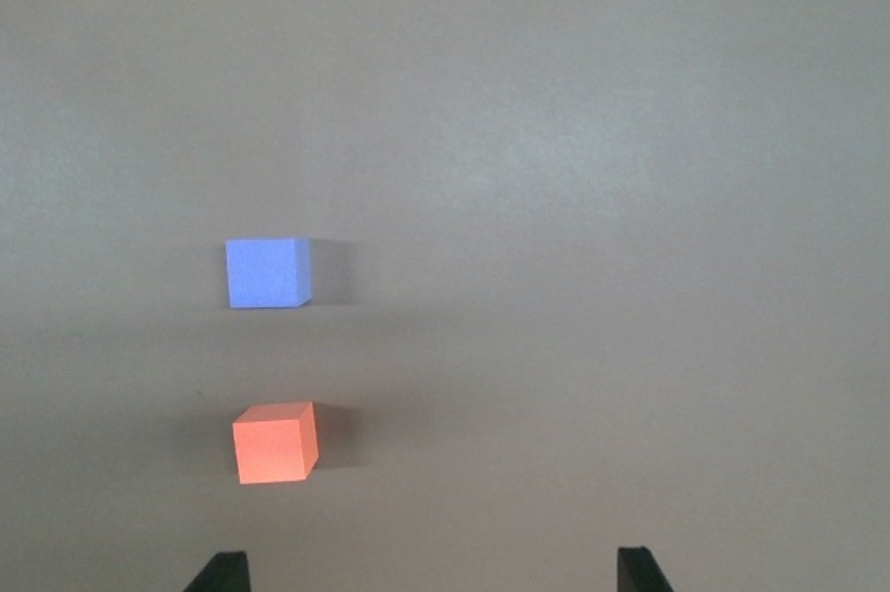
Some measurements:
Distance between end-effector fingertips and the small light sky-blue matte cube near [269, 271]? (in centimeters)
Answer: The small light sky-blue matte cube near [269, 271] is 43.5 centimeters away.
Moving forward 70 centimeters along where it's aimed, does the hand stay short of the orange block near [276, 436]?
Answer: No
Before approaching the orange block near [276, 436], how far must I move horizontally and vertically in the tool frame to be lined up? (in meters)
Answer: Aligning the claw with the orange block near [276, 436] in the end effector's frame takes 0.170 meters left and 0.083 meters down.
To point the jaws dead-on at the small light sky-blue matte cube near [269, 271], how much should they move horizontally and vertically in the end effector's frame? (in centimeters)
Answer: The in-plane displacement from the gripper axis to the small light sky-blue matte cube near [269, 271] amounts to 16.7 centimeters left and 7.0 centimeters up.
